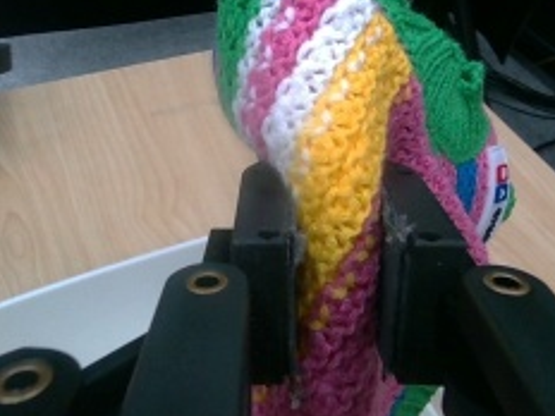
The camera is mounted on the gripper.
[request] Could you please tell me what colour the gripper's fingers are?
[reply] The gripper's fingers are black.
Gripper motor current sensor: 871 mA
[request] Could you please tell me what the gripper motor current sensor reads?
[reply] The gripper motor current sensor reads 871 mA.
[request] Estimate the distance between the camera and pixel <510, 70>. Use cm. Number only.
[reply] 164.6
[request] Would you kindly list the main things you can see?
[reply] Striped knitted item, gripper jaws, wooden table, white tray-like object
[request] Which is further into the scene, the cloth @ <360, 120> or pixel <27, 180>?
[reply] pixel <27, 180>
[request] Estimate how far pixel <27, 180> lies from pixel <510, 70> in the physical scene. Use cm. Number only.
[reply] 160.1
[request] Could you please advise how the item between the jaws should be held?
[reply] Gently, without snagging it
[request] distance between the cloth @ <360, 120> and pixel <199, 278> (cm)? Number only.
[reply] 3.5
